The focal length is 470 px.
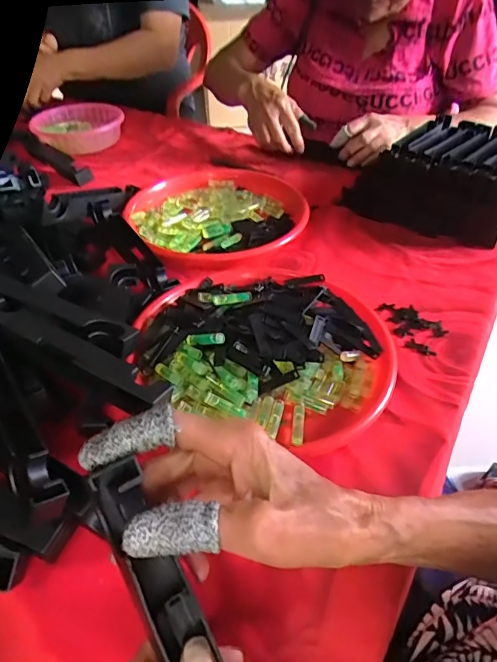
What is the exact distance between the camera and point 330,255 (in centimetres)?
60.6

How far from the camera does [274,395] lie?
0.429m

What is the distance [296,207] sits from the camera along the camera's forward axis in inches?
26.51

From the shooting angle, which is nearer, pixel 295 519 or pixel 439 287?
pixel 295 519

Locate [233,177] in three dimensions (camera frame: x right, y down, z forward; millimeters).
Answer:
(-23, -235, 722)

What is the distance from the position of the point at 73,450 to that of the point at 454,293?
1.475 feet

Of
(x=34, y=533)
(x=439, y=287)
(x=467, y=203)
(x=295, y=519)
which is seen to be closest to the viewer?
(x=295, y=519)

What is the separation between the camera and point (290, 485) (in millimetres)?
233

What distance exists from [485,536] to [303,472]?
0.425 ft

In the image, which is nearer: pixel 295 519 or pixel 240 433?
pixel 295 519

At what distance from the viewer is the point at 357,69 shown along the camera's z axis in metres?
0.797

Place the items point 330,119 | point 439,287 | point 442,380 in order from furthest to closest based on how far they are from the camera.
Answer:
point 330,119 → point 439,287 → point 442,380

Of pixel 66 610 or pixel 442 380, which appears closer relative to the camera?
pixel 66 610

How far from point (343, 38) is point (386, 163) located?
271 mm

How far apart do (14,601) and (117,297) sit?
28.6cm

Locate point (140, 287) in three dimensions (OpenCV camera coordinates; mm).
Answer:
(-131, -52, 572)

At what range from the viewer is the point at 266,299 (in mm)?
470

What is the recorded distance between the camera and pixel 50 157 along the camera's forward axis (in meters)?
0.806

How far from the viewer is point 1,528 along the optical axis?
0.337 m

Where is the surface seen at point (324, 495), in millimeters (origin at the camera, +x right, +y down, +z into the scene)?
(38, 83, 237)

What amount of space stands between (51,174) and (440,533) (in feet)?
2.593

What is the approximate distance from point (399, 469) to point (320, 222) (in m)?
0.374

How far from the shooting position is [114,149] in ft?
2.814
